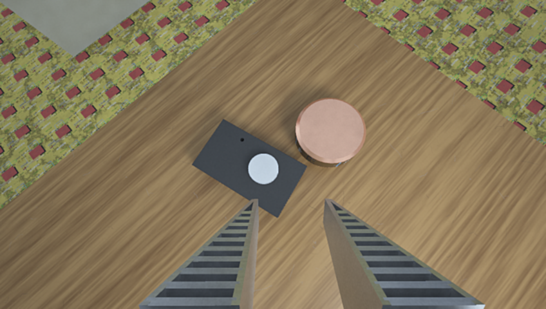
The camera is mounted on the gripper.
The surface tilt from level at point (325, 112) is 0 deg.
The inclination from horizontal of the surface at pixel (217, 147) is 0 deg.
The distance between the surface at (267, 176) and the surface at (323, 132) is 8.5 centimeters.
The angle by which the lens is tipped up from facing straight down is 15 deg.
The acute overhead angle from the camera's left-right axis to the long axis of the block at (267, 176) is 31 deg.
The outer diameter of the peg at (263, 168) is 3.5 centimeters.
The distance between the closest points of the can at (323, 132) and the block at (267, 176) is 1.1 centimeters.
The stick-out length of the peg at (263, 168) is 0.8 centimeters.
